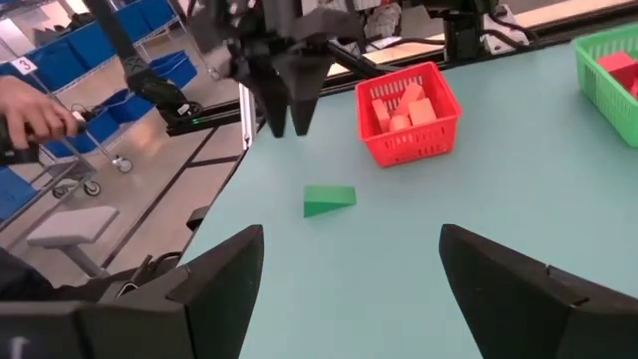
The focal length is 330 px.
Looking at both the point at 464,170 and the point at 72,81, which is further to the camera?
the point at 72,81

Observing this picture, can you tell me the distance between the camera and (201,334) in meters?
0.06

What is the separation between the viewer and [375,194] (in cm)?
36.8

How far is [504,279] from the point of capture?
0.07 metres

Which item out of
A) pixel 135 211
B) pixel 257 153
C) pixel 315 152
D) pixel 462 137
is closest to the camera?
pixel 462 137

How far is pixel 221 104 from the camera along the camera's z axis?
708 mm

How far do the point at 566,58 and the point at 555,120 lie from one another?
5.48 inches

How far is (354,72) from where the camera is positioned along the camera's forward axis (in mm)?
535

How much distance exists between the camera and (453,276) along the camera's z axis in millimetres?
96

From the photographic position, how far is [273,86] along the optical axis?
13.99 inches

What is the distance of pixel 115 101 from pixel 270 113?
3.35 meters

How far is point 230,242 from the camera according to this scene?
0.09 m

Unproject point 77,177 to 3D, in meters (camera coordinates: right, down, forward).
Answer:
(-2.146, -0.018, 2.872)

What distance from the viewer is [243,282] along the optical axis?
0.279ft

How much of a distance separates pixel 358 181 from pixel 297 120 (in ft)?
0.38

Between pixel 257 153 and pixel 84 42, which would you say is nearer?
pixel 257 153

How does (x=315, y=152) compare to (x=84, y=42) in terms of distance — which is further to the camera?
(x=84, y=42)

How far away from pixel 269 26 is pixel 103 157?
343.7 cm

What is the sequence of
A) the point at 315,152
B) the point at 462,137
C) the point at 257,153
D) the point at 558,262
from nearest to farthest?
the point at 558,262
the point at 462,137
the point at 315,152
the point at 257,153

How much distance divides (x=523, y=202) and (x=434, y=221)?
0.263 feet

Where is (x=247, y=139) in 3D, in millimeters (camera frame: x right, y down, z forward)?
(-125, -70, 568)

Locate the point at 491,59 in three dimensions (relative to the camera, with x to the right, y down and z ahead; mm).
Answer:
(263, -183, 491)

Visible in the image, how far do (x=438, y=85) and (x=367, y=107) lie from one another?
0.321 ft
